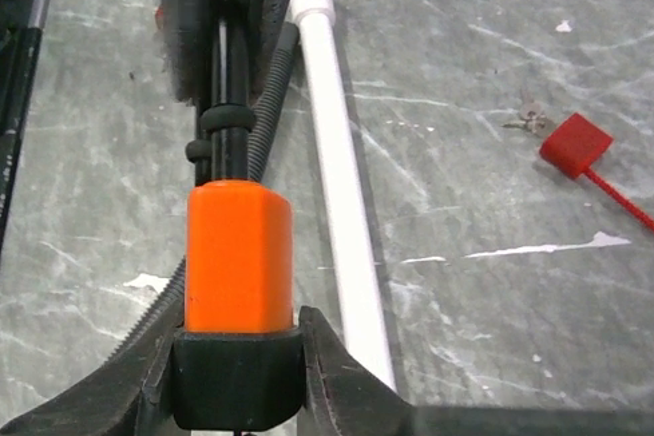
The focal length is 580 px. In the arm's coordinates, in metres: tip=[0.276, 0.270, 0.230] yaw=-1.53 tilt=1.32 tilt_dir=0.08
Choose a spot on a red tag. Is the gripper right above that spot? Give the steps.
Red tag: pixel (575, 141)
Spot straight below the gripper: (247, 317)
Error right in the image ~ 0.175 m
Error up in the image ~ 0.177 m
Image right, in the arm's axes = (cos(yaw), sin(yaw)) = (cos(-1.53), sin(-1.53)) = (0.041, -0.999)
Image up, in the arm's axes = (-sin(yaw), cos(yaw)) = (0.999, 0.041)
Move = error right * image right + error up * image up = 0.175 * (0.041, -0.999) + 0.177 * (0.999, 0.041) = (0.184, -0.168) m
Goal = tip + move = (0.276, 0.270) + (0.184, -0.168) = (0.460, 0.102) m
Length of the move = sqrt(0.184**2 + (-0.168)**2) = 0.249 m
Lined up (within 0.02 m)? 0.249 >= 0.02, so no
